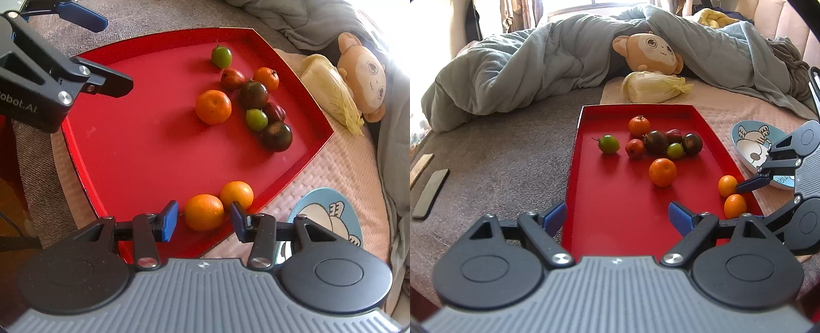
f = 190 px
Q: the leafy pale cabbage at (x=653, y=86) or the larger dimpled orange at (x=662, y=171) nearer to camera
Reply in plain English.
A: Of the leafy pale cabbage at (x=653, y=86) and the larger dimpled orange at (x=662, y=171), the camera is closer to the larger dimpled orange.
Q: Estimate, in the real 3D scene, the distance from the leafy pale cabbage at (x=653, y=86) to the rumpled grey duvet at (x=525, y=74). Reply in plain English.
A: Between the leafy pale cabbage at (x=653, y=86) and the rumpled grey duvet at (x=525, y=74), the distance is 33.0 centimetres.
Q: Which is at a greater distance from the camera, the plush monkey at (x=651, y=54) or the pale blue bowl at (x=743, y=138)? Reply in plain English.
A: Of the plush monkey at (x=651, y=54) and the pale blue bowl at (x=743, y=138), the one with the larger depth is the plush monkey.
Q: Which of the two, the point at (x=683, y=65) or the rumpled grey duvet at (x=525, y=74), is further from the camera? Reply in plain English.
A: Of the two, the point at (x=683, y=65) and the rumpled grey duvet at (x=525, y=74), the farther is the point at (x=683, y=65).
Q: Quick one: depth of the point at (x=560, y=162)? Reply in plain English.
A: The image puts the point at (x=560, y=162) at a depth of 31.2 centimetres.
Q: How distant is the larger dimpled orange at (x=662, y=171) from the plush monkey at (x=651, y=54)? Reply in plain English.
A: The Euclidean distance from the plush monkey at (x=651, y=54) to the larger dimpled orange at (x=662, y=171) measures 39.4 centimetres.
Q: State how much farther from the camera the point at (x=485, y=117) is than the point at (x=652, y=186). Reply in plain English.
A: How much farther the point at (x=485, y=117) is than the point at (x=652, y=186) from the camera: 23.0 centimetres.
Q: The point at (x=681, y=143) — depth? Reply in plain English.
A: Measured from the camera, the point at (x=681, y=143) is 30.3 centimetres away.
